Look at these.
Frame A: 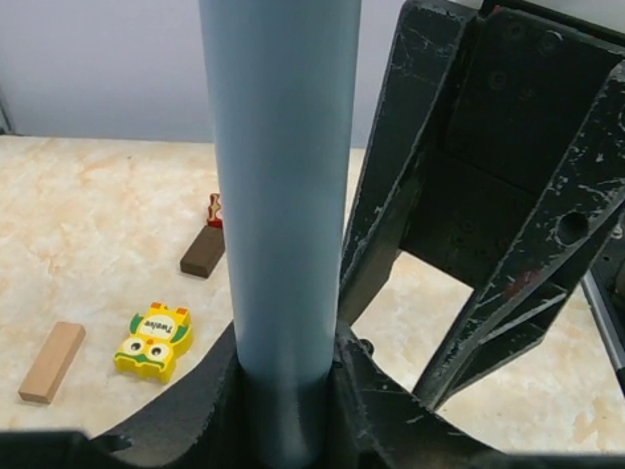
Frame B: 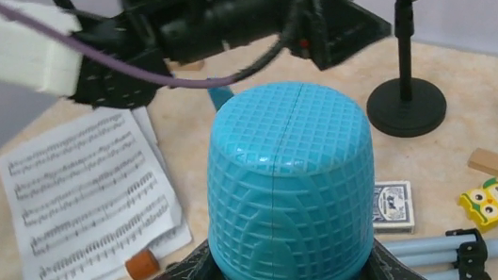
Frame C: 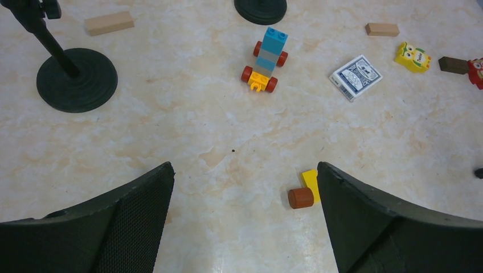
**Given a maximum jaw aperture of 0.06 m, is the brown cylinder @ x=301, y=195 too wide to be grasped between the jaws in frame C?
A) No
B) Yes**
A) No

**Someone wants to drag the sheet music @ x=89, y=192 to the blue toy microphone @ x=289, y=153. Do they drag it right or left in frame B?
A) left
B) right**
B) right

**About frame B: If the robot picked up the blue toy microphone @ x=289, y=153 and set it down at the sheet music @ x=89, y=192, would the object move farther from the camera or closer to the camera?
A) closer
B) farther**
B) farther

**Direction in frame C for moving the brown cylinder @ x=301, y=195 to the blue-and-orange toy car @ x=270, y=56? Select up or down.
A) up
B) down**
A) up

